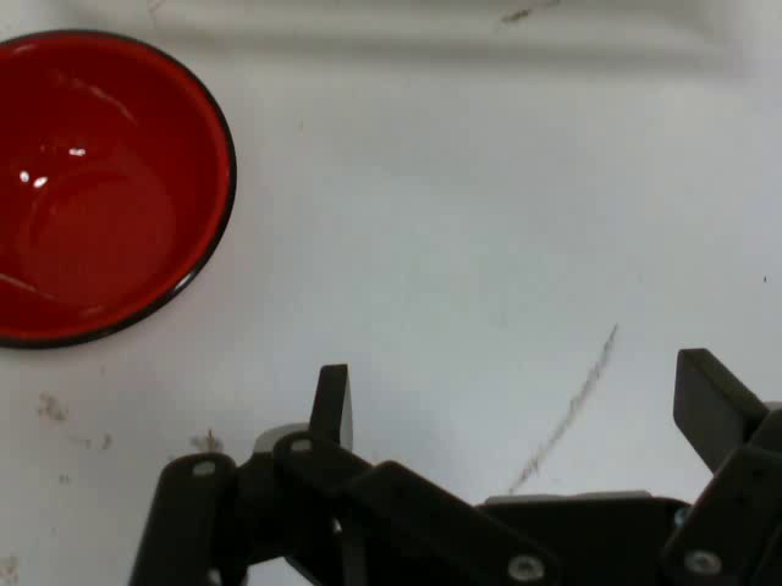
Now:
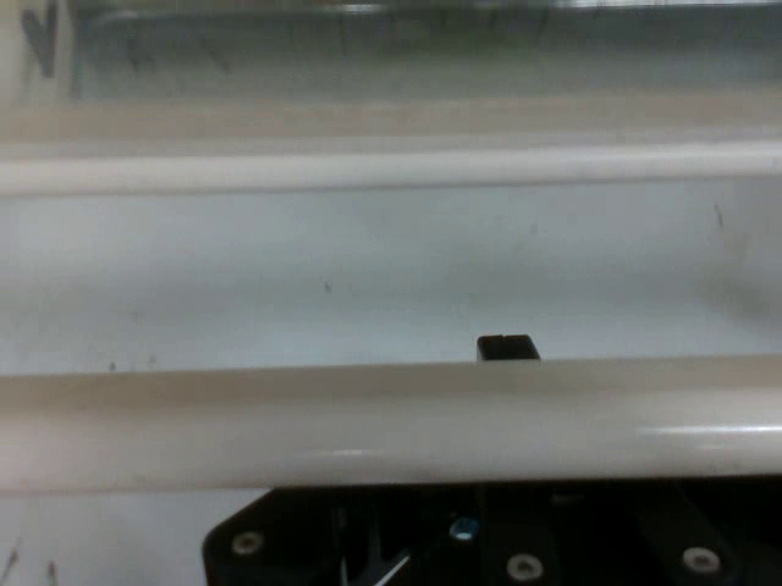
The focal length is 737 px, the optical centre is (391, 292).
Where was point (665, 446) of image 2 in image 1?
out of view
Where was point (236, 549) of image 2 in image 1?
on the gripper
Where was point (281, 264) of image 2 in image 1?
out of view
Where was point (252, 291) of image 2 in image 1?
out of view
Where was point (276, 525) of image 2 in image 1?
on the gripper
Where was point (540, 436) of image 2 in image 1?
out of view
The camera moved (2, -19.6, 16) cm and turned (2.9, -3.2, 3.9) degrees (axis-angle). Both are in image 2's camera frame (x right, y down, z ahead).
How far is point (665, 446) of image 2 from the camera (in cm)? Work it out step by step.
In image 1: out of view, so can't triangulate
Depth ≈ 11.7 cm
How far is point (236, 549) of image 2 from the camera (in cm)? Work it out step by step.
In image 1: it moves with the camera, so can't triangulate
Depth ≈ 10.6 cm
